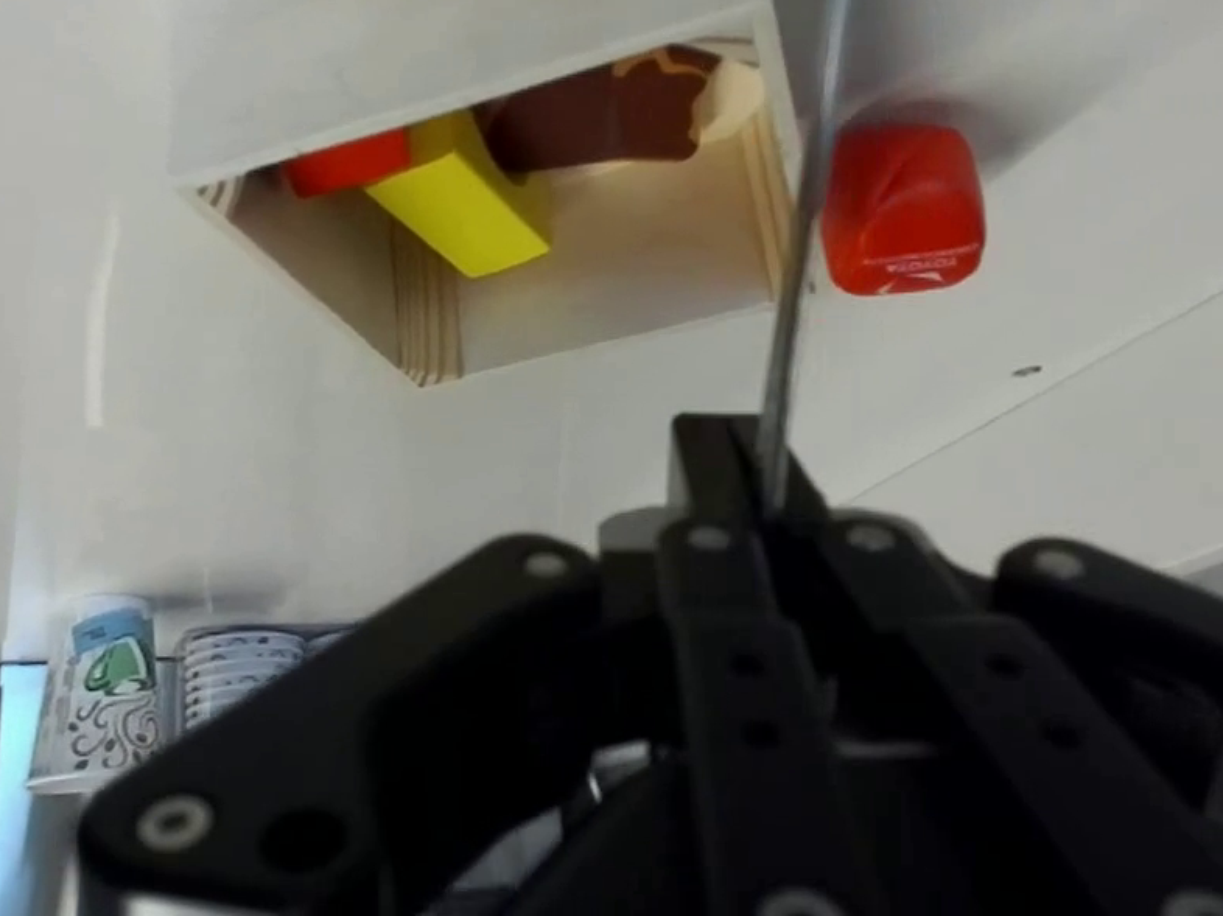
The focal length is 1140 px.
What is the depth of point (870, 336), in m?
0.511
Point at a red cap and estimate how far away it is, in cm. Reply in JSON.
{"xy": [907, 213], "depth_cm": 34.0}
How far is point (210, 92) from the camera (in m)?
0.255
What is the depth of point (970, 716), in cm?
9.1
